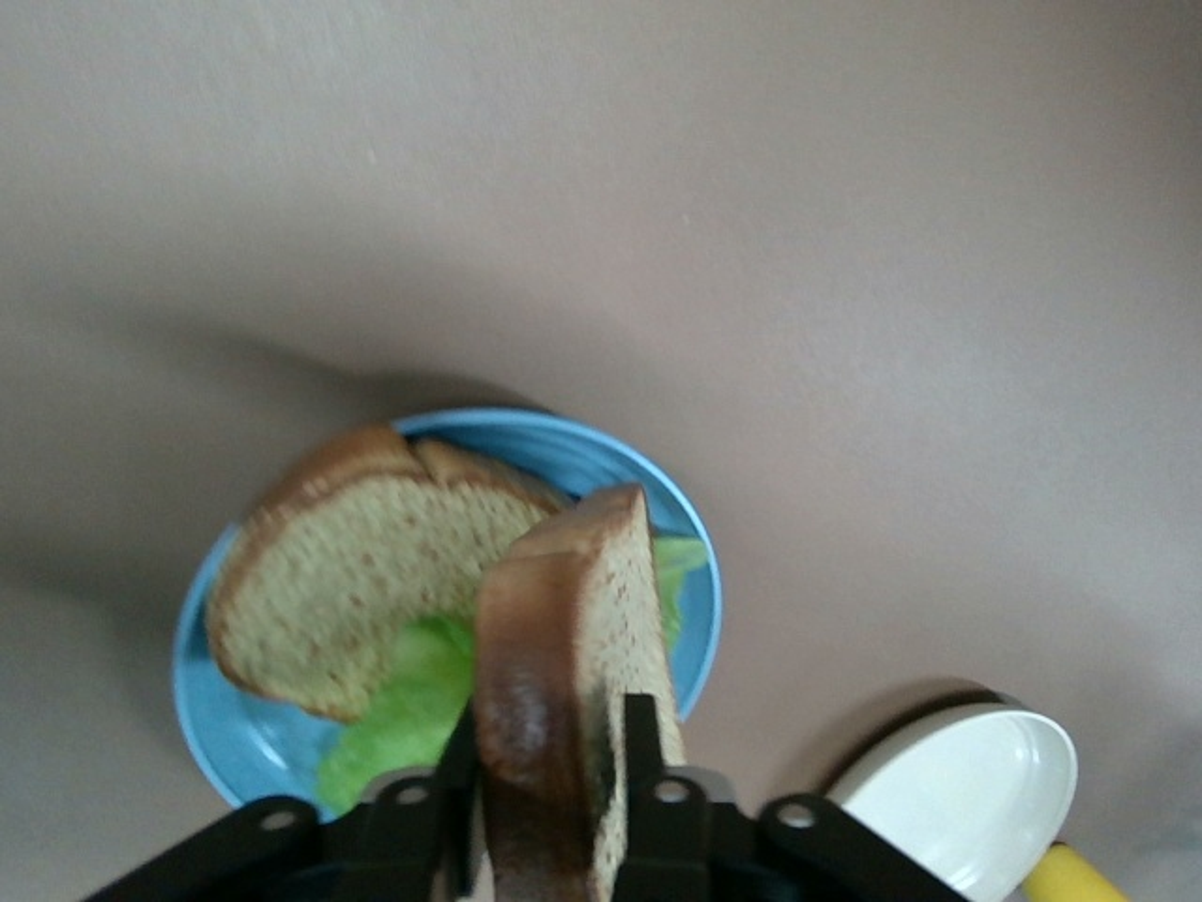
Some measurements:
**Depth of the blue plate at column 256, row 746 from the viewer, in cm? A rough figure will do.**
Approximately 27 cm.

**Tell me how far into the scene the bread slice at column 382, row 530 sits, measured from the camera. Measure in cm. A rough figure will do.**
22 cm from the camera.

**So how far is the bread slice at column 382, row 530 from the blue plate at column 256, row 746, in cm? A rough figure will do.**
Roughly 11 cm.

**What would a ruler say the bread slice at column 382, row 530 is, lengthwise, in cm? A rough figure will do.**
10 cm.

